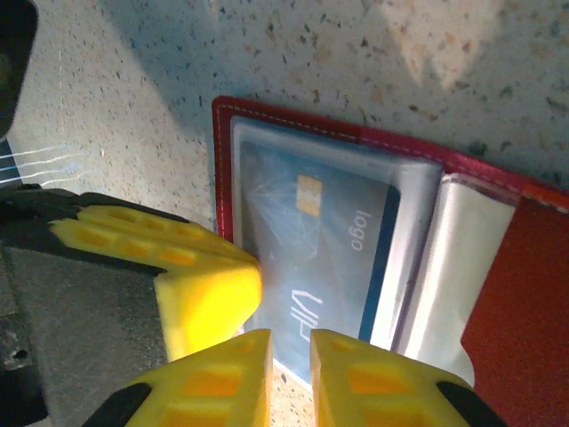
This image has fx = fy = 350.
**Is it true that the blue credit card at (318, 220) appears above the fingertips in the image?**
Yes.

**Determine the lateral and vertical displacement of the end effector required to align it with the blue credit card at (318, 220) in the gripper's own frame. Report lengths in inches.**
Right 0.3 inches / up 1.1 inches.

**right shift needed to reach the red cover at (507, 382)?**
Yes.

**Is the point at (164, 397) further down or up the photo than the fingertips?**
Down.

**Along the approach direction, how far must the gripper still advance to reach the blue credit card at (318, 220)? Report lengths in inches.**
Approx. 0.8 inches.

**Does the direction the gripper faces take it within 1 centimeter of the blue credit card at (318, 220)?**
No.

